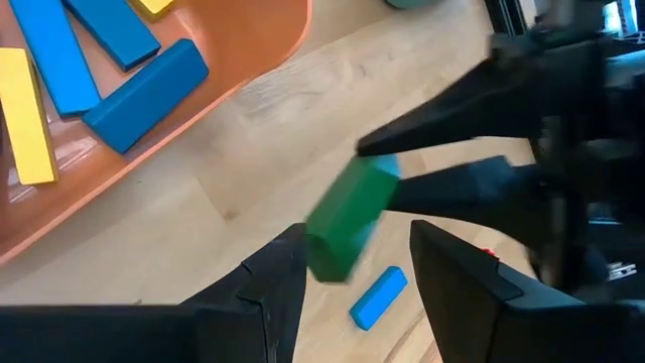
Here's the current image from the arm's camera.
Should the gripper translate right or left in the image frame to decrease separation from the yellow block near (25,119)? left
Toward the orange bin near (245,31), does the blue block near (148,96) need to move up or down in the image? up
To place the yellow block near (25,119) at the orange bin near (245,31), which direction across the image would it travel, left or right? right
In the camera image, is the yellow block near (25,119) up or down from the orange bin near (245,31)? down
